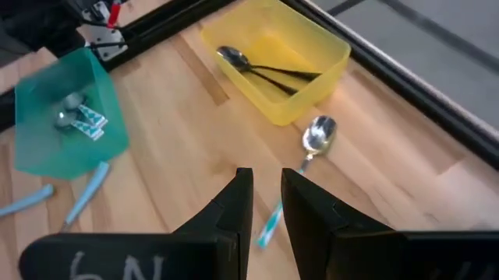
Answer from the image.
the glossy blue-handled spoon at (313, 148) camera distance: 31 centimeters.
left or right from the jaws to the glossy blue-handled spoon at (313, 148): Right.
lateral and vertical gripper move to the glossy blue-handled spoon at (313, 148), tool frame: 7 centimeters to the right and 7 centimeters down.
